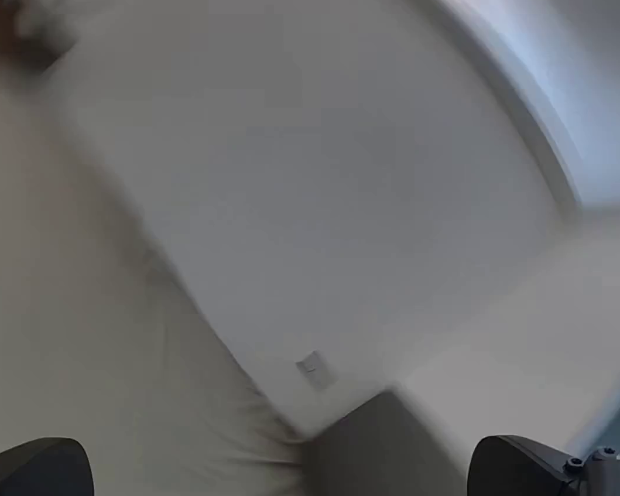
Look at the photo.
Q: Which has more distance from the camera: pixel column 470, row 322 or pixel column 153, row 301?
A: pixel column 470, row 322
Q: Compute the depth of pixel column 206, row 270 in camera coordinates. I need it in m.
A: 1.32
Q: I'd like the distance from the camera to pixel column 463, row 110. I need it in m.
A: 1.51
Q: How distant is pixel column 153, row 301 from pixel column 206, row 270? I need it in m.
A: 0.43
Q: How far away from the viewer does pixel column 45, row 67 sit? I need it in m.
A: 1.23
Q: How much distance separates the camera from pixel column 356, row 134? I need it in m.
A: 1.43
